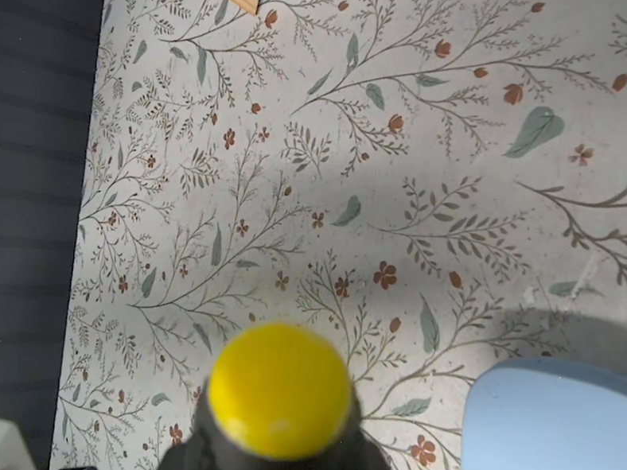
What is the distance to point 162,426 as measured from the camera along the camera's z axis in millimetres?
516

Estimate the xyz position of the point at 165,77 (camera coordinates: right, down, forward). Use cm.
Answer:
(-16.7, -16.5, 57.3)

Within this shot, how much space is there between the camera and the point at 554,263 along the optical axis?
29.4 cm

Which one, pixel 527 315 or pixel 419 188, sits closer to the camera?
pixel 527 315

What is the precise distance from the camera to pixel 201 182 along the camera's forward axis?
1.668 ft

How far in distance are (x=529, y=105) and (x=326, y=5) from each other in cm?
19.0

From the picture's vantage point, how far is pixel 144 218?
575 millimetres

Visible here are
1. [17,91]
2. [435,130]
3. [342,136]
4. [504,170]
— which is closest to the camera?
[504,170]

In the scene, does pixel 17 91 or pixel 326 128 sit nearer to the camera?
pixel 326 128

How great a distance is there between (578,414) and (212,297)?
0.31 m

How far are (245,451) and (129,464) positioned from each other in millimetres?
538

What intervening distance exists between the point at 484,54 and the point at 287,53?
0.18m

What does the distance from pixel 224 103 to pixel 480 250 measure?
0.28 metres

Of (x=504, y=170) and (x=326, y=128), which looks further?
(x=326, y=128)

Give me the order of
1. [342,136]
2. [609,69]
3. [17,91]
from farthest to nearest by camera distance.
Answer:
1. [17,91]
2. [342,136]
3. [609,69]

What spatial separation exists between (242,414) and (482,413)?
23.0 centimetres

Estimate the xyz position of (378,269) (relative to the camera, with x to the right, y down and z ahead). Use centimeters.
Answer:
(4.2, 2.0, 36.8)

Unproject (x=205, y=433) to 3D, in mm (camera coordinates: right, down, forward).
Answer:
(-15, 25, 76)

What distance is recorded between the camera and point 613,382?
24.7 centimetres

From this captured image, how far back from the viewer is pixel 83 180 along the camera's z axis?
29.14 inches

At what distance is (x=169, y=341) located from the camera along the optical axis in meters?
0.52

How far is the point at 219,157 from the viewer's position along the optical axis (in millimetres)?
495

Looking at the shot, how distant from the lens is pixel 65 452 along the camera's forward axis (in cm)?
63.9
